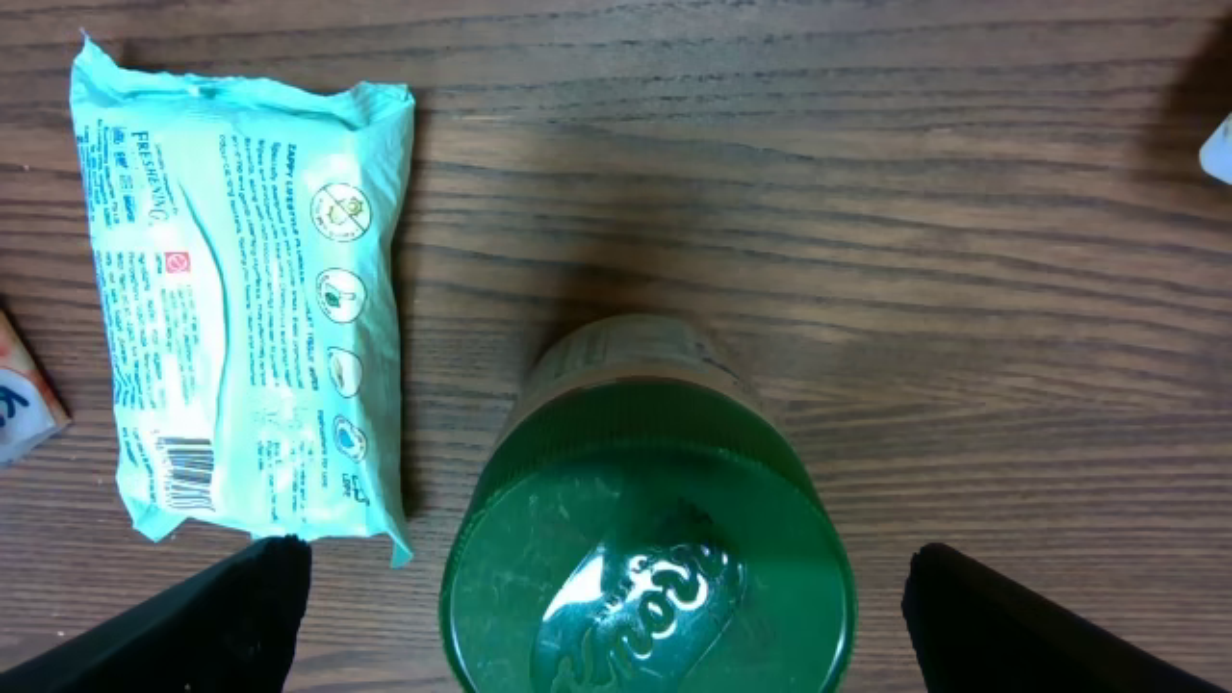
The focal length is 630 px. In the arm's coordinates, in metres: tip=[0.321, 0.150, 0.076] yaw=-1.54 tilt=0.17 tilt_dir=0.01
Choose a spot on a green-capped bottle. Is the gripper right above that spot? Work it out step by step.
Green-capped bottle: at (645, 520)
Where the gripper would land: (609, 572)
Gap right in the picture ≈ 0.004 m
Gap up in the picture ≈ 0.012 m
Picture right, in the arm's axes = (cos(yaw), sin(yaw)) = (cos(-1.54), sin(-1.54)) = (0.031, -1.000)
Picture up, in the arm's axes = (-sin(yaw), cos(yaw)) = (1.000, 0.031)
Move = gap right × picture right + gap up × picture up = 0.004 × (0.031, -1.000) + 0.012 × (1.000, 0.031) = (0.012, -0.004) m
Goal = tip + move = (0.321, 0.150) + (0.012, -0.004) = (0.333, 0.146) m
Length of the move = √(0.012² + (-0.004)²) = 0.013 m
Lined up (within 0.02 m)? 0.013 < 0.02, so yes
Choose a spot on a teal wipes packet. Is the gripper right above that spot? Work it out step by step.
Teal wipes packet: at (251, 289)
Where the gripper would land: (609, 572)
Gap right in the picture ≈ -0.086 m
Gap up in the picture ≈ 0.033 m
Picture right, in the arm's axes = (cos(yaw), sin(yaw)) = (cos(-1.54), sin(-1.54)) = (0.031, -1.000)
Picture up, in the arm's axes = (-sin(yaw), cos(yaw)) = (1.000, 0.031)
Move = gap right × picture right + gap up × picture up = -0.086 × (0.031, -1.000) + 0.033 × (1.000, 0.031) = (0.030, 0.087) m
Goal = tip + move = (0.321, 0.150) + (0.030, 0.087) = (0.351, 0.237) m
Length of the move = √(0.030² + 0.087²) = 0.092 m
Lined up (within 0.02 m)? 0.092 ≥ 0.02, so no
